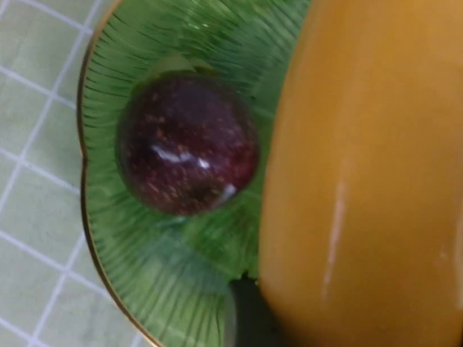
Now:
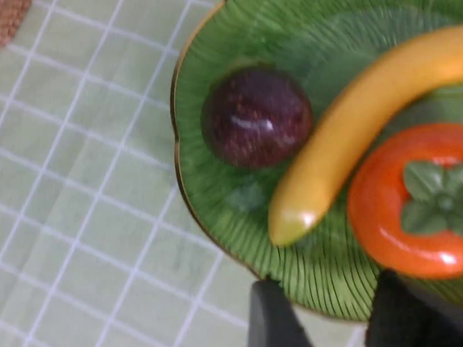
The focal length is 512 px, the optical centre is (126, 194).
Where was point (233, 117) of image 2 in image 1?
[153, 146]
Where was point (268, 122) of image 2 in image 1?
[197, 158]
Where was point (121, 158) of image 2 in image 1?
[21, 177]
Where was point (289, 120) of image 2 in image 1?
[226, 158]
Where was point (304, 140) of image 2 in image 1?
[247, 180]
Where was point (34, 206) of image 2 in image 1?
out of view
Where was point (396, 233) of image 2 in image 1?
hidden
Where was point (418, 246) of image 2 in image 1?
hidden
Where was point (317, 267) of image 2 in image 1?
hidden
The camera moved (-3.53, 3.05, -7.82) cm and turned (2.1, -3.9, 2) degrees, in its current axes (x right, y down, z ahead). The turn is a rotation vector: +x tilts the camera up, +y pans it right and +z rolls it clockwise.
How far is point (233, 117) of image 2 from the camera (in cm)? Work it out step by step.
In image 1: (153, 146)
Lens distortion: small
Without the rotation = (153, 146) rotated by (-2.1, 3.9, -2) degrees = (187, 163)
Shift in x = 187 - 233 = -46 px
Pixels from centre = 187 - 126 = 61 px
Depth = (focal length * move right - pixels from centre * move ahead) / shift = (512 * (-3.53) - 61 * (-7.82)) / (-46) = (-1807.36 - (-477.02)) / (-46) = -1330.34 / (-46) = 28.9 cm
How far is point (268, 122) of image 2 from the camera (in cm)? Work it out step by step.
In image 1: (197, 158)
Lens distortion: small
Without the rotation = (197, 158) rotated by (-2.1, 3.9, -2) degrees = (232, 173)
Shift in y = 173 - 122 = 51 px
Pixels from centre = 173 - 194 = -21 px
Depth = (focal length * move down - pixels from centre * move ahead) / shift = (512 * 3.05 - (-21) * (-7.82)) / 51 = (1561.6 - 164.22) / 51 = 1397.38 / 51 = 27.4 cm
